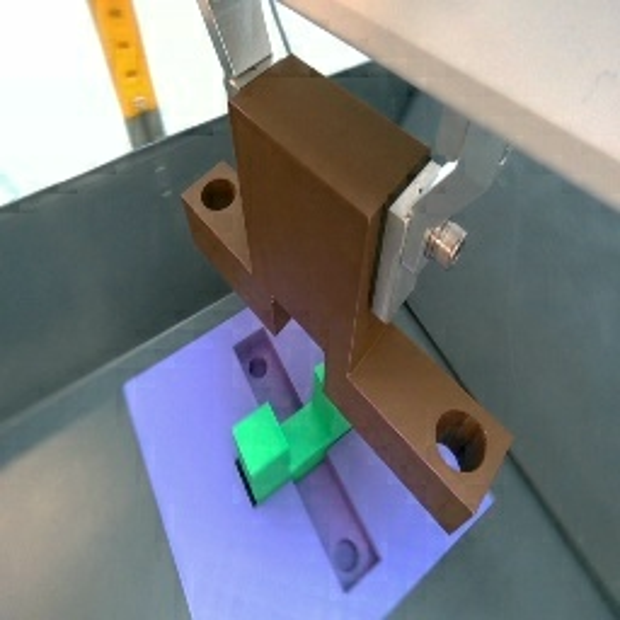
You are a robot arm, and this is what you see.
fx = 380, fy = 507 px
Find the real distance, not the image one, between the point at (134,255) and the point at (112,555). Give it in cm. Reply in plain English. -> ~20.5 cm
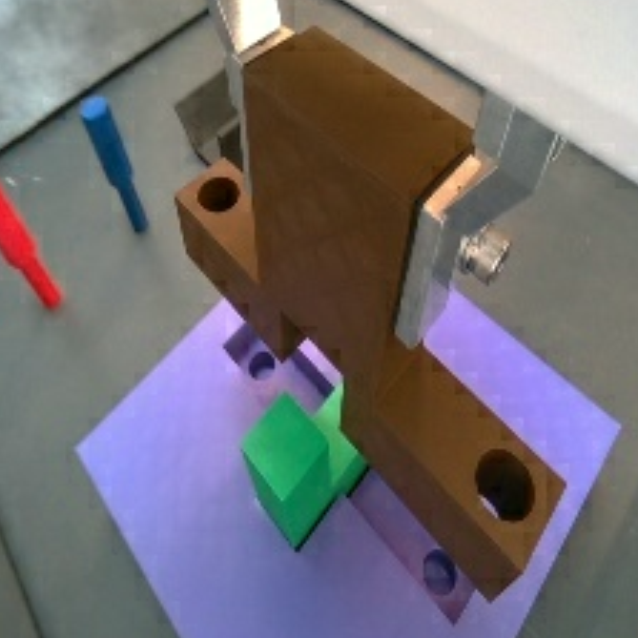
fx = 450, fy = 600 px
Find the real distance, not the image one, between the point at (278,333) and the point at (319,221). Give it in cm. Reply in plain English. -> ~6.9 cm
